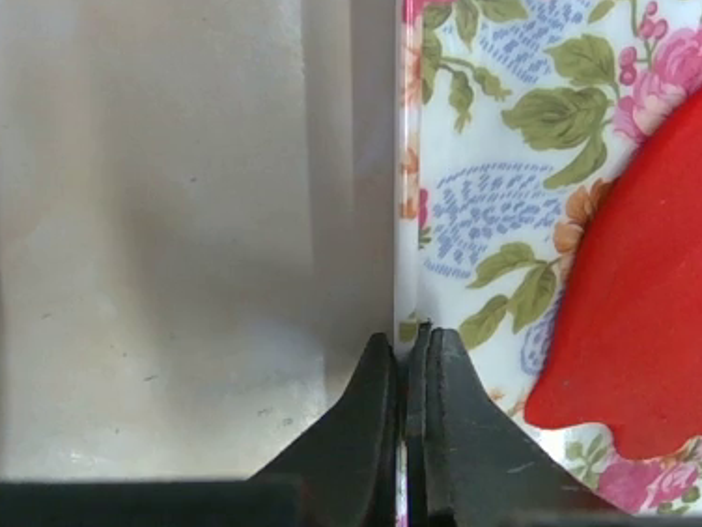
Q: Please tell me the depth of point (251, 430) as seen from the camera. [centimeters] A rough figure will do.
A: Looking through the camera, point (251, 430) is about 15 centimeters away.
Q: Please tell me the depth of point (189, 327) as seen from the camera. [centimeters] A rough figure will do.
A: Looking through the camera, point (189, 327) is about 13 centimeters away.
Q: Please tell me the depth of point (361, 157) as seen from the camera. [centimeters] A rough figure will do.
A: Looking through the camera, point (361, 157) is about 13 centimeters away.
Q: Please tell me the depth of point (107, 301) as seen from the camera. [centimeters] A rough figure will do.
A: Looking through the camera, point (107, 301) is about 13 centimeters away.
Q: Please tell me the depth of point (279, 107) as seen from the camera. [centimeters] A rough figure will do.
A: Looking through the camera, point (279, 107) is about 12 centimeters away.
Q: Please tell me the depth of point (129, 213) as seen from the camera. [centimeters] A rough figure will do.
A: Looking through the camera, point (129, 213) is about 12 centimeters away.
